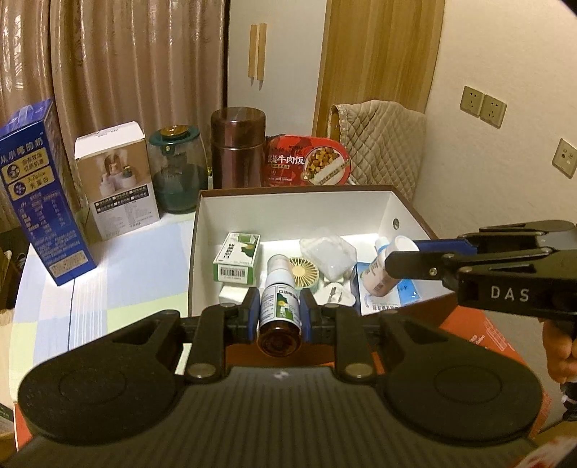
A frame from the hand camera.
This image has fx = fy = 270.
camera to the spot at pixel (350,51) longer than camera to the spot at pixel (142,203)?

Yep.

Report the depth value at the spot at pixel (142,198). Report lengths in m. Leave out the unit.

0.461

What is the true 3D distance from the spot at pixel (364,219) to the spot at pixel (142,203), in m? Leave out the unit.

0.426

